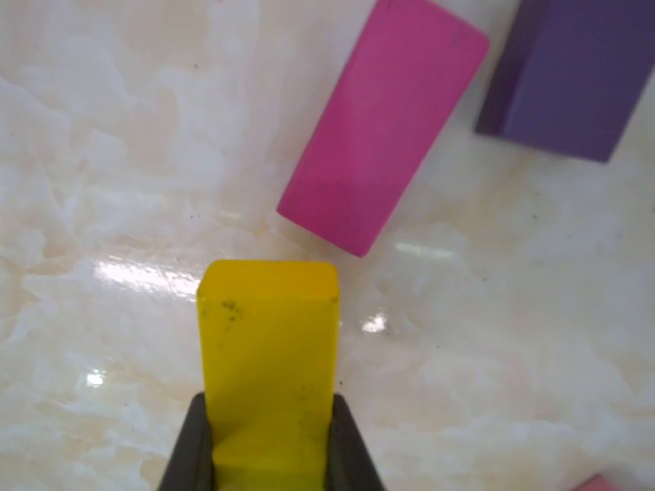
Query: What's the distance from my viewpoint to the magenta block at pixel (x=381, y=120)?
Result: 9 cm.
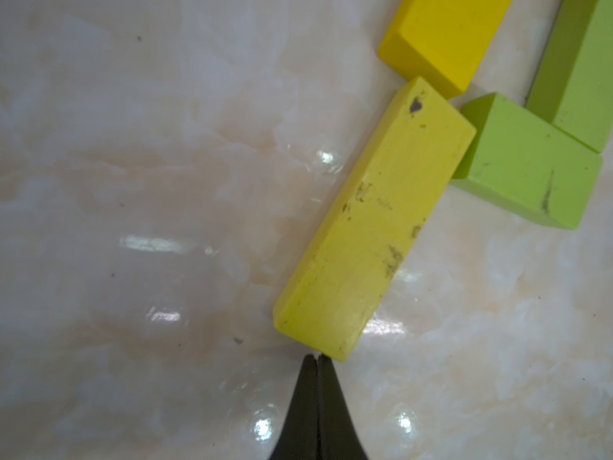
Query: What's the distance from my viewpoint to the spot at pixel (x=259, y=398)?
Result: 10 cm.
